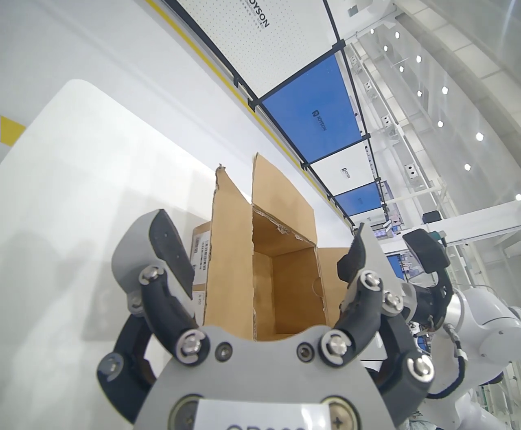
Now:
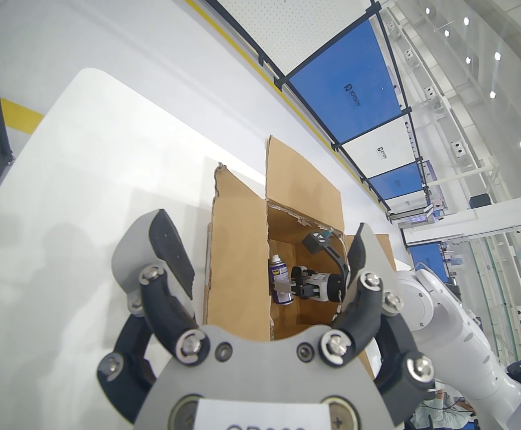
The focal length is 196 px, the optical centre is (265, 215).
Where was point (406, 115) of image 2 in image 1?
[366, 140]
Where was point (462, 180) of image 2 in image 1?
[415, 198]
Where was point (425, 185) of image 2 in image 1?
[384, 202]
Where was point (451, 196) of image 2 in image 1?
[406, 213]
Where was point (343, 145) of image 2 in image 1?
[312, 165]
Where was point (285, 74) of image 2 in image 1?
[258, 96]
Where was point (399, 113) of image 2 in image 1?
[359, 138]
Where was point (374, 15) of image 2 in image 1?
[339, 50]
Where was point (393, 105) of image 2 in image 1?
[355, 131]
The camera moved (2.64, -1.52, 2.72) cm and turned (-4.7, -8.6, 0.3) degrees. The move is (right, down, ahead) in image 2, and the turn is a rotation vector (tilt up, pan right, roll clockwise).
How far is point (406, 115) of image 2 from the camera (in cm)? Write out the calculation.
In image 1: (366, 140)
Lens distortion: too large to triangulate
Depth ≈ 255.9 cm
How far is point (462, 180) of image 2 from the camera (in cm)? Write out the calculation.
In image 1: (415, 198)
Lens distortion: too large to triangulate
Depth ≈ 456.3 cm
